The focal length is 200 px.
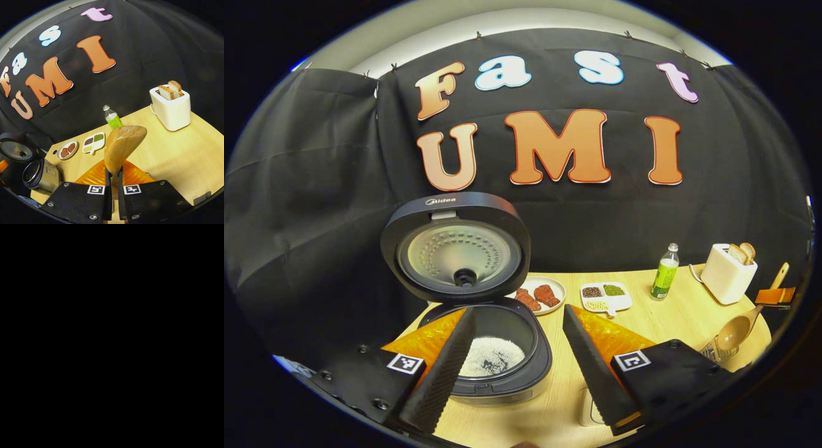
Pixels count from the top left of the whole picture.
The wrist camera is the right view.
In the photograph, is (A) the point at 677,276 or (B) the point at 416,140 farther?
(B) the point at 416,140

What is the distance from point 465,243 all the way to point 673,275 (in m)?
0.588

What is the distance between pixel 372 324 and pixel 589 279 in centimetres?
104.6

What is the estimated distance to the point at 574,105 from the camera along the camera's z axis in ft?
1.908

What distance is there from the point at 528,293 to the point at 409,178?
0.842 metres

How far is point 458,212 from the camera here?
22.6 cm

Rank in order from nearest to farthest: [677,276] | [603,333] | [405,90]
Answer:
[603,333] → [677,276] → [405,90]

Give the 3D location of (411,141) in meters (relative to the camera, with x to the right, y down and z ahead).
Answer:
(-0.562, -0.485, 0.824)

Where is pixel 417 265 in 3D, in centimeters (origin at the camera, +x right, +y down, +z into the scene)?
(-18.0, 8.0, 29.9)

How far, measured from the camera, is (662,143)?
20.40 inches

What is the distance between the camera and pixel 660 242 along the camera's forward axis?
62.1cm

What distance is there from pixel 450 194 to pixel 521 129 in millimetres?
556

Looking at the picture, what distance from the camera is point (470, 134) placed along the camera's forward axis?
0.717 m

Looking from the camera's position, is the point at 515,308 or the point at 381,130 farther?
the point at 381,130

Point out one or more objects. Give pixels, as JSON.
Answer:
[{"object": "rice cooker", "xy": [495, 374]}, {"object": "wooden spoon", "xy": [735, 329]}, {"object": "chopstick holder", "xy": [714, 351]}]

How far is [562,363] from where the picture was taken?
34.1 cm

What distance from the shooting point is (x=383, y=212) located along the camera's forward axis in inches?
31.81

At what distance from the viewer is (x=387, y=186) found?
2.797 ft
